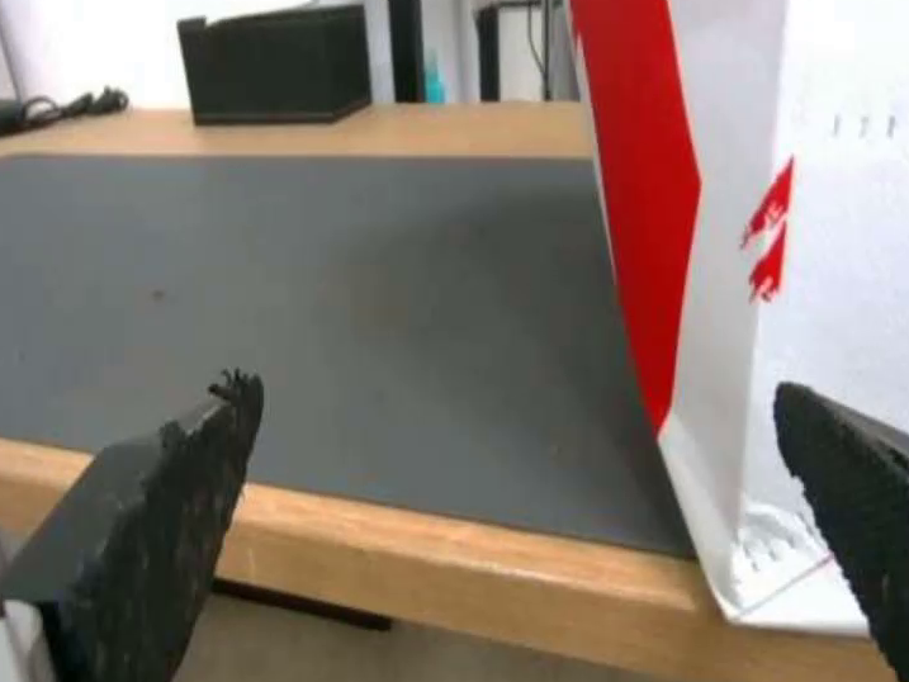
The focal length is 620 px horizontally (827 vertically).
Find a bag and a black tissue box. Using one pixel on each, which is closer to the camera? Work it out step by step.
Bag: at (834, 126), depth ~ 17.8 cm
Black tissue box: at (289, 65), depth ~ 75.1 cm
Compare the depths: 17.8 < 75.1
Answer: bag
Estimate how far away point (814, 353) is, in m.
0.195
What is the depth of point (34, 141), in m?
0.821
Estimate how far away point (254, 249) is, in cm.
44.3
